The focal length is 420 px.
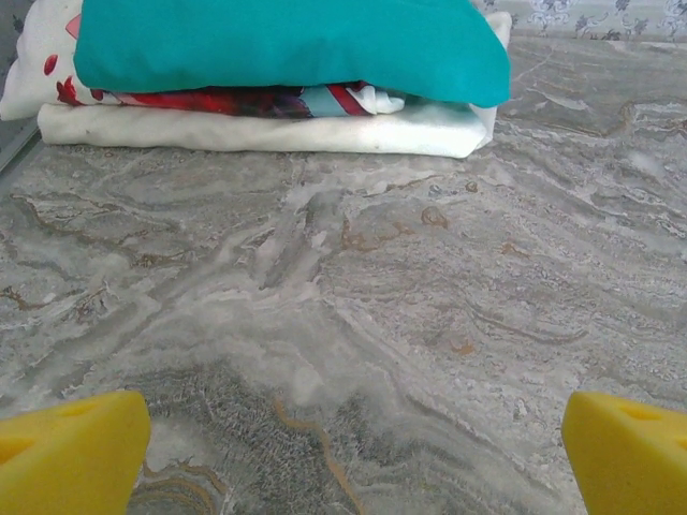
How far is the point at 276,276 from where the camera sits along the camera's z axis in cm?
19.6

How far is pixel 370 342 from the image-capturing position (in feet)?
0.575

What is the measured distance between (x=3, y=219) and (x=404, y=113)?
8.77 inches

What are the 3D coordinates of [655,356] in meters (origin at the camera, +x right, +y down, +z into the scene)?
(0.127, 0.041, 0.172)

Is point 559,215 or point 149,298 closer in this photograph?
point 149,298

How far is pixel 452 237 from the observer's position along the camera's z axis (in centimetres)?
21.2

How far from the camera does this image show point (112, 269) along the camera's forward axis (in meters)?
0.198

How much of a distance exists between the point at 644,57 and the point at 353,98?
0.267 m

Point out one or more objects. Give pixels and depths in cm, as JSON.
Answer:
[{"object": "teal t-shirt", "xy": [290, 44], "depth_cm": 21.0}, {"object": "white t-shirt", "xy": [269, 131], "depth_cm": 24.1}]

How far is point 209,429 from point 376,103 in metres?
0.180

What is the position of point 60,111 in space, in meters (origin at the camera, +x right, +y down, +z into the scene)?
(-0.168, -0.086, 0.243)

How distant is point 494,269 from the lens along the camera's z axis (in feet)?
0.654

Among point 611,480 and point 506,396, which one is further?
point 506,396

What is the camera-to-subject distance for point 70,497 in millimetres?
71

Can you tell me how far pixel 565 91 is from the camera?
300 mm

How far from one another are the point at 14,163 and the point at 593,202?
13.11 inches

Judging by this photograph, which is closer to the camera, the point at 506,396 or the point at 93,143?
the point at 506,396

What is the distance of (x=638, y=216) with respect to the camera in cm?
22.3
